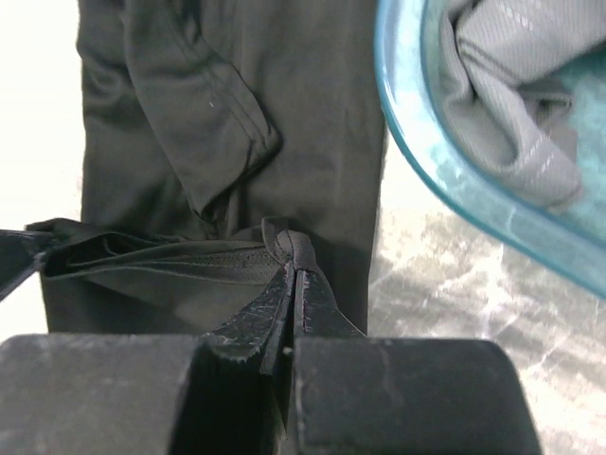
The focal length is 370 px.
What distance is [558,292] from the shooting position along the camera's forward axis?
0.612 feet

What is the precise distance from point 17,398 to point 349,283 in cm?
19.0

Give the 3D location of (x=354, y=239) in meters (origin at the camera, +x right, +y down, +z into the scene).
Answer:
(0.025, 0.008, 0.215)

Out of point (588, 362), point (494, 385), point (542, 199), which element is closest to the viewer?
point (494, 385)

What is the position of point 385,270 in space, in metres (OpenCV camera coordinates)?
(0.043, 0.026, 0.212)

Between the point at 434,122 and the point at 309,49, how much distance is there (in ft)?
0.410

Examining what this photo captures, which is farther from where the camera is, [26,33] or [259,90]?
[26,33]

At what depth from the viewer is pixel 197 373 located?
0.114 ft

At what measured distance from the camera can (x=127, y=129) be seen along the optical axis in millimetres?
251

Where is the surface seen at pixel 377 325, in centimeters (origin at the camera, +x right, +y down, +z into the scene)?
(3.8, 5.7, 21.4)

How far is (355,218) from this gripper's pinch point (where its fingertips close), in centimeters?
7.7

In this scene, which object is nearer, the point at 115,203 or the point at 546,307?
the point at 546,307

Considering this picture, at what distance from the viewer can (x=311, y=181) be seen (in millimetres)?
223

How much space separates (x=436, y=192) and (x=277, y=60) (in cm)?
14.9

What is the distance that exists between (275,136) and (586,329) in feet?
0.634

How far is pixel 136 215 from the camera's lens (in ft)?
0.806

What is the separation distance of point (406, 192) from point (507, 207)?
0.297ft

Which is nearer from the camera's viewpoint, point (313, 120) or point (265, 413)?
point (265, 413)

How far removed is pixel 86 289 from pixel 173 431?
0.822ft

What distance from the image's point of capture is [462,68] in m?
0.139

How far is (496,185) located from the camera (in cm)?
12.1

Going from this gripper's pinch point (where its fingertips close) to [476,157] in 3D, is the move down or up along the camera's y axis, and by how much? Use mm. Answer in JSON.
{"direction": "up", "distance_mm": 42}

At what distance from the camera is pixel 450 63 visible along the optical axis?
135 millimetres

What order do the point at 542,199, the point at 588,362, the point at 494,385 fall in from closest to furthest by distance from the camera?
1. the point at 494,385
2. the point at 542,199
3. the point at 588,362

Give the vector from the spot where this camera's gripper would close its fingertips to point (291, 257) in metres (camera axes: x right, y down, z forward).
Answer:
(-0.002, -0.006, 0.000)

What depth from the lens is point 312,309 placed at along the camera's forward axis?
0.312ft

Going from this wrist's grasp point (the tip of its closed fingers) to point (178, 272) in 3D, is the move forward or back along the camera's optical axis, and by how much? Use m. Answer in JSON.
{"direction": "forward", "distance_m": 0.055}
